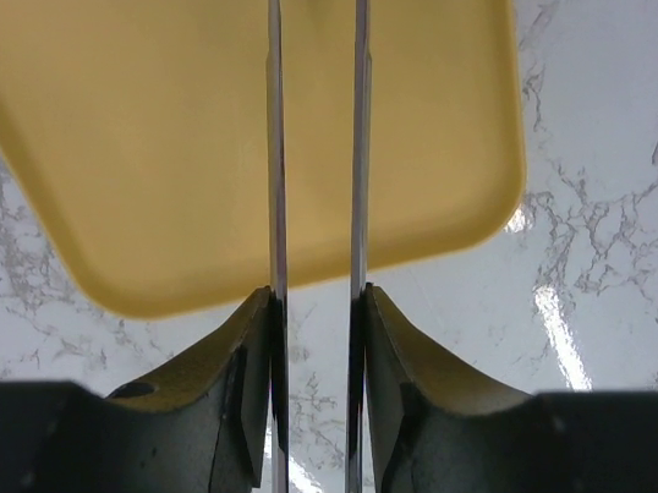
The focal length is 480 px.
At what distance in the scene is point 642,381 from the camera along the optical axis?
0.287 meters

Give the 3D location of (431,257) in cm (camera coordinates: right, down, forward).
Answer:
(4.9, 0.5, 23.1)

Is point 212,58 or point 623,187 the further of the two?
point 623,187

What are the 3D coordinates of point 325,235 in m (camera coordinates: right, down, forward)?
(-0.002, -0.005, 0.237)

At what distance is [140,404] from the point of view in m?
0.064

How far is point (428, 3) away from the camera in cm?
19.0

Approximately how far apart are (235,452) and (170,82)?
0.170 metres

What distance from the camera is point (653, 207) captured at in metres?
0.236

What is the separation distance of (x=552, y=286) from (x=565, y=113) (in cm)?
9.2

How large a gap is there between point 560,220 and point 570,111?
0.054 m

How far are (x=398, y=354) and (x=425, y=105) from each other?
145 mm

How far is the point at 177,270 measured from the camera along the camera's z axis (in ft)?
0.801

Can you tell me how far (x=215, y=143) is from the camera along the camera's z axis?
0.215 m

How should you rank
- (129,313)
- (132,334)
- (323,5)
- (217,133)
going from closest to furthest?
(323,5)
(217,133)
(129,313)
(132,334)

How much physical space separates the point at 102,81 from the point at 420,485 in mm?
203

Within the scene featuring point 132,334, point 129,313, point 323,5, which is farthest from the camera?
point 132,334

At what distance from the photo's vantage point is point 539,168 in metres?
0.226

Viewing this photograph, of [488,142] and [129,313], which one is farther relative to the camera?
[129,313]

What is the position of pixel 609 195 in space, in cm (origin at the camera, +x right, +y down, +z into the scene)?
(13.6, -2.5, 23.3)

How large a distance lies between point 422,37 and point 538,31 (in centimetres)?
4.9

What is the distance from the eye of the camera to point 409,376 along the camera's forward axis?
0.269 feet

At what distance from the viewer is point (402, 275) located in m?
0.251

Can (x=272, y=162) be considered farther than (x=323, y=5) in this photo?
Yes
